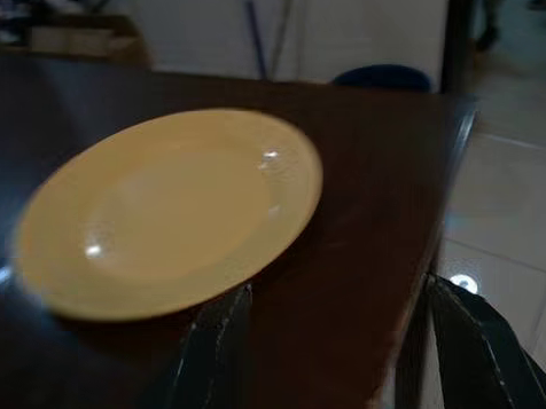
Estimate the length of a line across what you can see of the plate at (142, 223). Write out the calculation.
True size ≈ 21.9 cm
Endpoints: (15, 272), (318, 156)
Size in pixels = sqrt((318 - 15)^2 + (272 - 156)^2) = 324 px
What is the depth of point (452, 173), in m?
0.336
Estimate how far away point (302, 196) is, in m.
0.325
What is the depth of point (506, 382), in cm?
7.4
